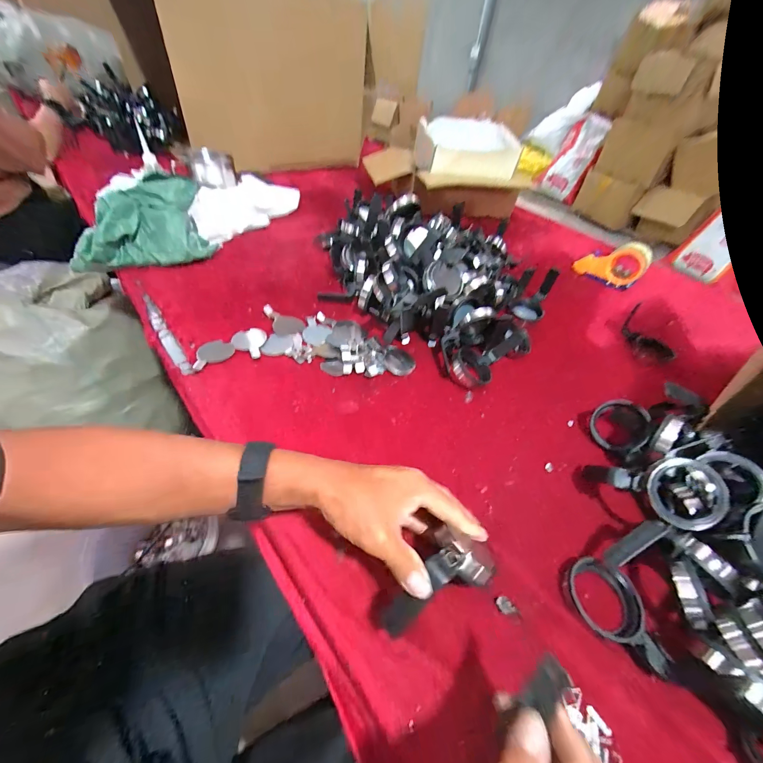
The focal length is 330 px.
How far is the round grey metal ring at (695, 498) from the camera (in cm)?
35.7
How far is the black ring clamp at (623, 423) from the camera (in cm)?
49.0
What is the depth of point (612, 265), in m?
0.829
